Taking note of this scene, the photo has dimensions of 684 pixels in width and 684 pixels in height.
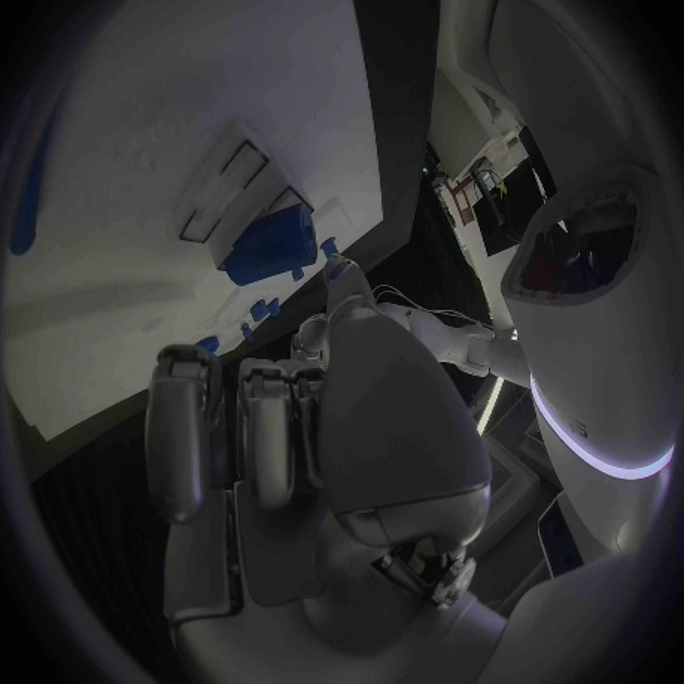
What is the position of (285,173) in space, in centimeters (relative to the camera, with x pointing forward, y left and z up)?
(9.7, 3.2, 7.7)

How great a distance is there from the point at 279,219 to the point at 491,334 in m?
0.579

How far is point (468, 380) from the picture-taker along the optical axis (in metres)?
1.355

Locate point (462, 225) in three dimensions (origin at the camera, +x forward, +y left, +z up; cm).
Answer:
(246.1, -178.2, 136.3)

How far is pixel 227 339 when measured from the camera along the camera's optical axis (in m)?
0.323

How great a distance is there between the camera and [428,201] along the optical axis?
142.6cm

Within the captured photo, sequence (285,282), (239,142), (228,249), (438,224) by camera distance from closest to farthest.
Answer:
(239,142) < (228,249) < (285,282) < (438,224)

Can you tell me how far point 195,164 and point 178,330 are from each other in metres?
0.156

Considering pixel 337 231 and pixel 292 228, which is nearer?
pixel 292 228

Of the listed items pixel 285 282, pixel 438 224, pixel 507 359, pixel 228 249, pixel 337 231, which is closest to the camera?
pixel 228 249

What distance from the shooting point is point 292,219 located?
0.352ft

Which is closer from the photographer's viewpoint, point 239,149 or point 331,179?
point 239,149

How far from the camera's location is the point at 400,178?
21.0 centimetres

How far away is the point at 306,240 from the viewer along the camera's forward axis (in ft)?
0.376

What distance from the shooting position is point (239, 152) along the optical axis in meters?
0.066

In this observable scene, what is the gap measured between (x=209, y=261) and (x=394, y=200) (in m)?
0.252

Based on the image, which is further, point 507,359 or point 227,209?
point 507,359

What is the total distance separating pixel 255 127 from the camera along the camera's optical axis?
6.9cm

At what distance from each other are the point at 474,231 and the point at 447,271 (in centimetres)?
173.7

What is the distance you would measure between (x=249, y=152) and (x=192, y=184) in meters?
0.033

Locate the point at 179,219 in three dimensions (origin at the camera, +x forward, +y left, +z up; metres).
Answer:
(0.078, 0.086, 0.052)

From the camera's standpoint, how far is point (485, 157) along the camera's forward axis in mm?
845

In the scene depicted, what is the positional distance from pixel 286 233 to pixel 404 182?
0.668 ft
